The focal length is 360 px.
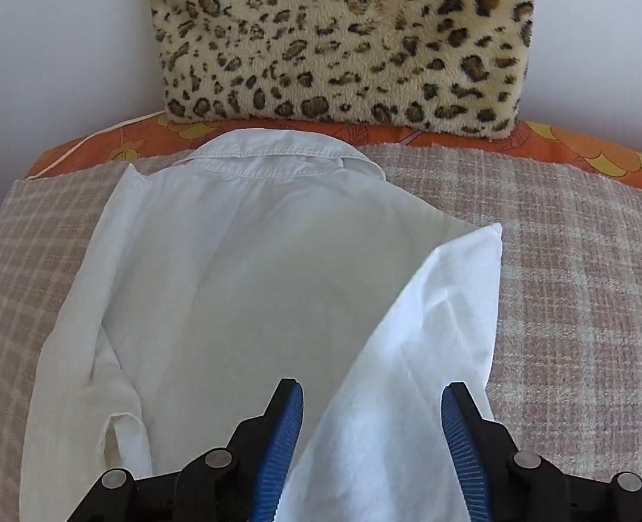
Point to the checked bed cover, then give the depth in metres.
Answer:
(632, 339), 0.162 metres

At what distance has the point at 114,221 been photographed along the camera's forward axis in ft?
0.781

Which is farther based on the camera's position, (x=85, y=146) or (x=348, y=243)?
(x=85, y=146)

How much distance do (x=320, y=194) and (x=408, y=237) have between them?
0.068m

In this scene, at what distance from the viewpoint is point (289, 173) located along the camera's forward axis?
0.263m

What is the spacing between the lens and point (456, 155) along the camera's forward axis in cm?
26.7

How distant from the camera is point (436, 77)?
0.260m

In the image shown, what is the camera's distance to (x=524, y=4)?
19.8cm

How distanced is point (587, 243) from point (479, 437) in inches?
8.05

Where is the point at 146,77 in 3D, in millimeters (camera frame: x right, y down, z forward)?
(-247, -257, 413)

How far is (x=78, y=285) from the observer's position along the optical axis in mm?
215

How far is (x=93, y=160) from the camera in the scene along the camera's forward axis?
0.391 meters

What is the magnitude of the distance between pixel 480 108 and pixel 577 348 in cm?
20.5

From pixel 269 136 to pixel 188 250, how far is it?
115 millimetres

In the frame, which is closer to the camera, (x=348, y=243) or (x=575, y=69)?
(x=348, y=243)

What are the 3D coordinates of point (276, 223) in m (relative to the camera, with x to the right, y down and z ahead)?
(-0.030, -0.025, 0.239)

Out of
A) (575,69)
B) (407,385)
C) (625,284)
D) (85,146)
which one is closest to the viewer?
(407,385)

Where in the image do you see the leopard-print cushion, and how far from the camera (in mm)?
(344,22), 262 mm

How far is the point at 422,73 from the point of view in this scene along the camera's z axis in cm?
26.2
